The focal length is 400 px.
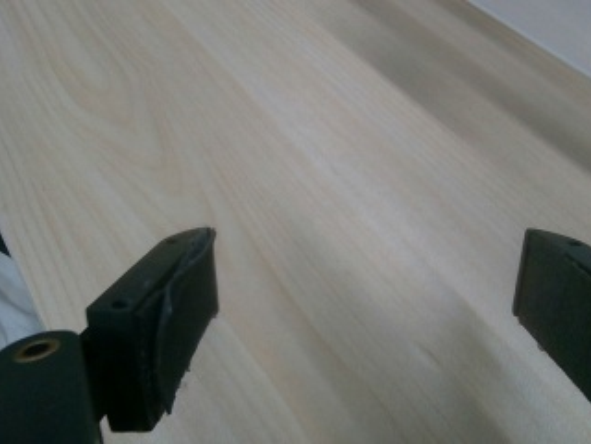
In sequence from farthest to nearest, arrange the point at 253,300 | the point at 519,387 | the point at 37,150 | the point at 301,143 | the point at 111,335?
1. the point at 37,150
2. the point at 301,143
3. the point at 253,300
4. the point at 519,387
5. the point at 111,335

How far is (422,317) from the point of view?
0.403 ft

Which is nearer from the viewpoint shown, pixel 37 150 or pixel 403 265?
pixel 403 265

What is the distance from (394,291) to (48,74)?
0.607ft

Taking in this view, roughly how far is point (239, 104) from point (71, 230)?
0.081m

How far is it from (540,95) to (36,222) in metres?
0.200

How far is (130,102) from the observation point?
0.180 metres

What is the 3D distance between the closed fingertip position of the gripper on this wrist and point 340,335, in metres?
0.032

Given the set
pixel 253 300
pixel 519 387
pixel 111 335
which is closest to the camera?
pixel 111 335

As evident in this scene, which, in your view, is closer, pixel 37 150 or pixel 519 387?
pixel 519 387

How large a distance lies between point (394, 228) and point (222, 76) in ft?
0.332

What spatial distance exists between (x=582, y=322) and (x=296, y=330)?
7.9 cm

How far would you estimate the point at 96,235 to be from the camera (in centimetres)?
15.4

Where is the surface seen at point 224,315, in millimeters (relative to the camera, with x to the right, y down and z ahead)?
(-23, 31, 134)

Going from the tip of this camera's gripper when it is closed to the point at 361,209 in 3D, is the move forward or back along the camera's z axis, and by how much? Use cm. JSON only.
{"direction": "forward", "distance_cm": 3.0}

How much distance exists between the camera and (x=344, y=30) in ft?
0.583

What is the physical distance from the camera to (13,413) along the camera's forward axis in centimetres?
5.2

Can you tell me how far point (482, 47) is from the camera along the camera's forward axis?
0.162 m

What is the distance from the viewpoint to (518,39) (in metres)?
0.160

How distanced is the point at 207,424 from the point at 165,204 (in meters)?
0.078

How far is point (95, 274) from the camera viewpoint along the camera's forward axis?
5.81 inches

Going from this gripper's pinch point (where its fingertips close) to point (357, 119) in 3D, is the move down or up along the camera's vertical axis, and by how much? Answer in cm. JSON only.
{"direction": "up", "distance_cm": 4.7}

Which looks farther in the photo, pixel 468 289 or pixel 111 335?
pixel 468 289

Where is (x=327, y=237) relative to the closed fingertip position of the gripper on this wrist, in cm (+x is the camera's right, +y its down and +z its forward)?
(-0.7, -0.1, 2.7)

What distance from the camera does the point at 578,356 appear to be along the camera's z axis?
0.072m

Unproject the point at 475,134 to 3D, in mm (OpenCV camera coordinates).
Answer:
(68, -33, 146)

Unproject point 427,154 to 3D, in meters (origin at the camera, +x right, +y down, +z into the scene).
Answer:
(0.049, -0.025, 0.145)
